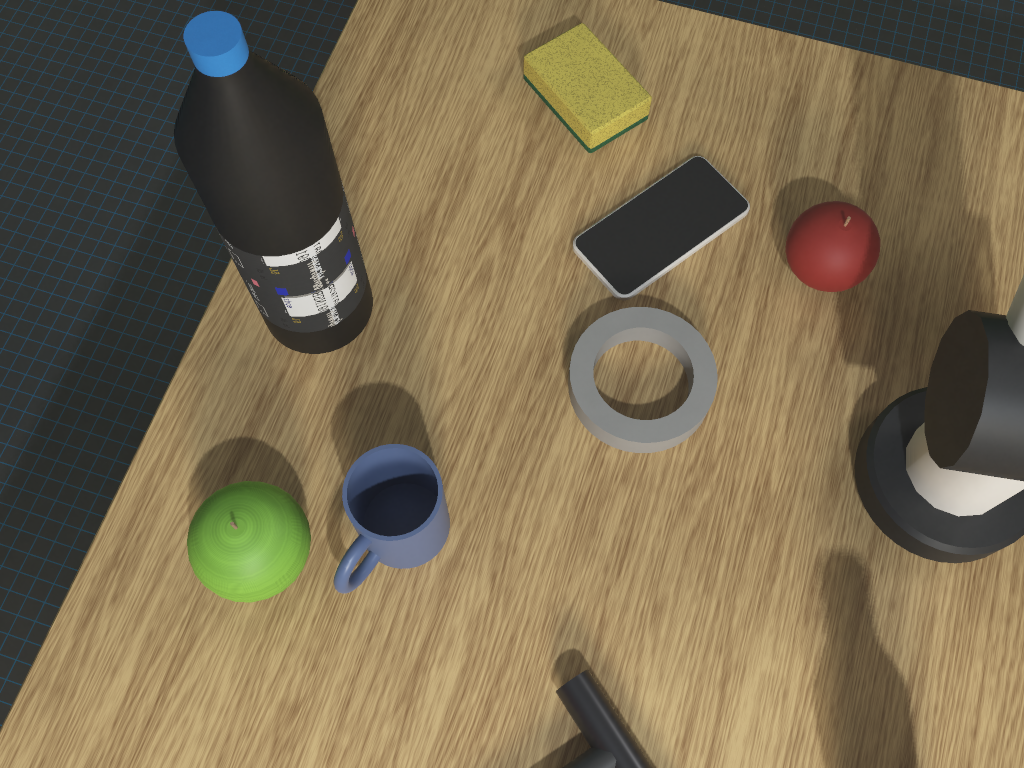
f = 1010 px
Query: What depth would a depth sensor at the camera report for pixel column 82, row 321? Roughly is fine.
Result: About 178 centimeters from the camera.
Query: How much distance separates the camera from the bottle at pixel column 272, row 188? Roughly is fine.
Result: Maybe 59 centimeters.
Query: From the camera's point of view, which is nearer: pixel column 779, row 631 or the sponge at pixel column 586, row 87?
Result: Pixel column 779, row 631 sits closer.
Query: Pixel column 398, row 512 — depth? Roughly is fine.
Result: Looks like 74 centimeters.
